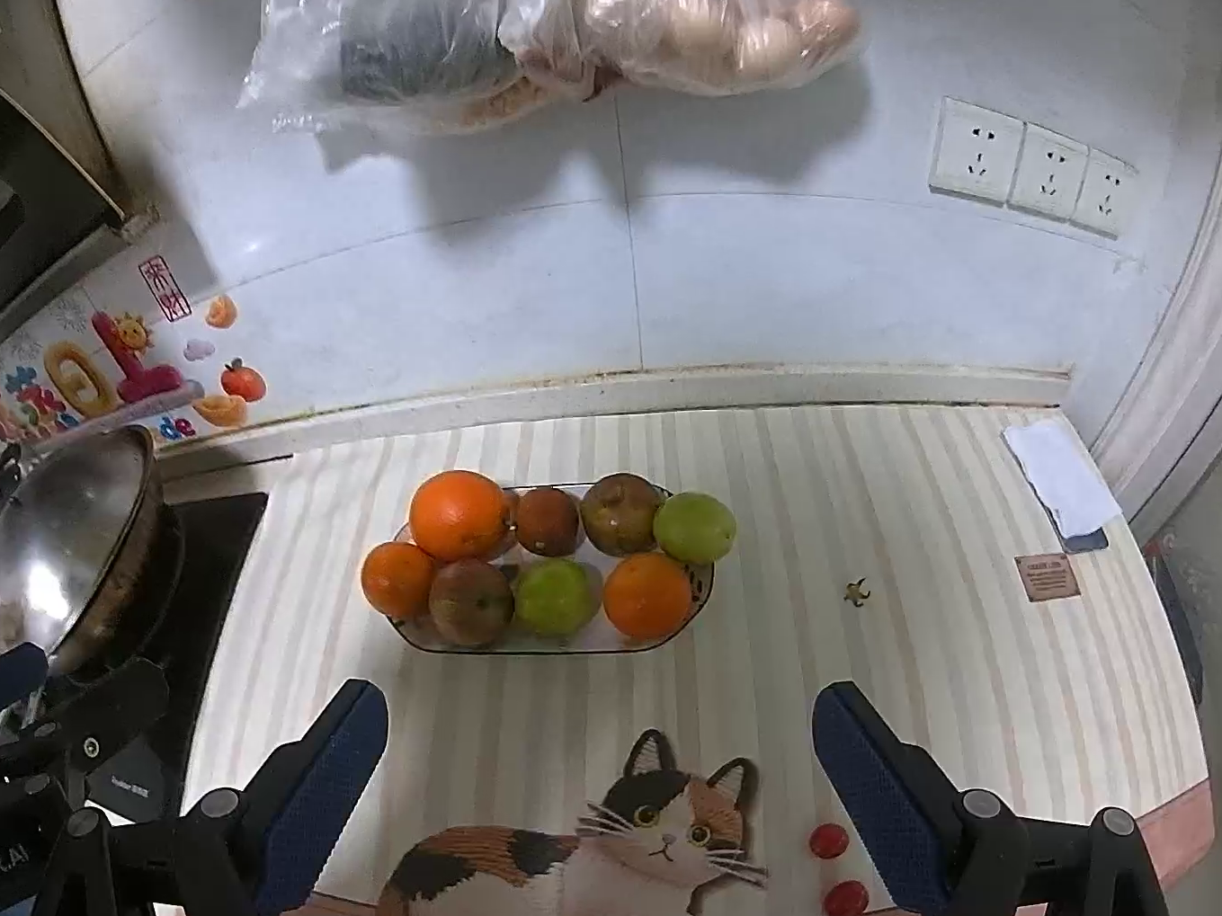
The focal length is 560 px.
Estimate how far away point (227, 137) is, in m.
0.296
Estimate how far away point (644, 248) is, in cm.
42.8
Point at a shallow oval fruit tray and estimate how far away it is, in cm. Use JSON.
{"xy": [599, 636], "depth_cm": 42.5}
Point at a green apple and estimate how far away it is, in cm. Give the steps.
Position in the image: (693, 527)
Edges: (659, 510), (731, 546)
Size in the image = √((731 - 659)² + (546 - 510)²) = 80 px
Real size ≈ 5.9 cm
Depth = focal length · real size / size in the image = 560 · 5.9 / 80 = 41.3 cm
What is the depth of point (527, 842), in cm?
34.4
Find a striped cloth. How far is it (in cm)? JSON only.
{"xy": [1053, 706], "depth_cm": 33.0}
